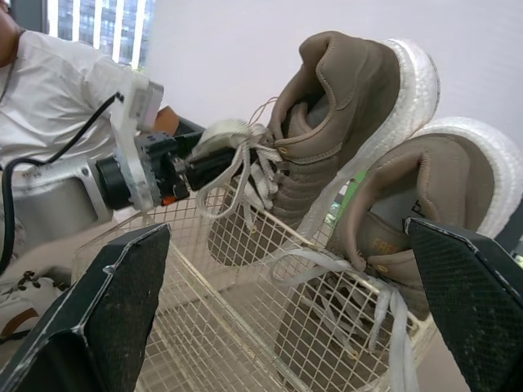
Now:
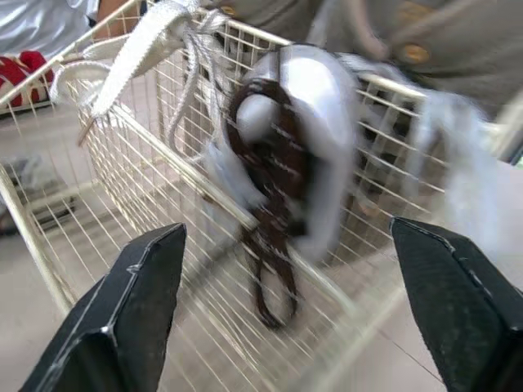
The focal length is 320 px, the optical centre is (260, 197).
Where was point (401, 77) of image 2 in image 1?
[375, 283]
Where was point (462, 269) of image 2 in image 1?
on the gripper
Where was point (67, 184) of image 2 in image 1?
hidden
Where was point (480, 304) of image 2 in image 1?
on the gripper
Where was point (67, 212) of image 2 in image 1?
hidden
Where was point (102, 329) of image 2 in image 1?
on the gripper
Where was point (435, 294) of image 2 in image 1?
on the gripper
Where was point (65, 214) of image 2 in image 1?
hidden
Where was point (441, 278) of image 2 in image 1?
on the gripper
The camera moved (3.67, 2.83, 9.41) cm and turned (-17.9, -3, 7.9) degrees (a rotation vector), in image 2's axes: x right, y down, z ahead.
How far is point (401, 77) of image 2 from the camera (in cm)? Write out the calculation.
In image 1: (375, 283)
Lens distortion: small
With the camera's turn undone = (375, 283) rotated by (17.9, 3, -7.9) degrees = (395, 164)
Disparity in y = 164 - 77 = 87 px
Pixels from centre = 164 - 197 = -33 px
Depth = (focal length × move down - pixels from centre × move ahead) / disparity = (320 × 2.83 - (-33) × 9.41) / 87 = (905.6 - (-310.53)) / 87 = 1216.13 / 87 = 14.0 cm
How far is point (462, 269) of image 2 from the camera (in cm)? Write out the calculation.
In image 1: it moves with the camera, so can't triangulate
Depth by eye ≈ 6.7 cm
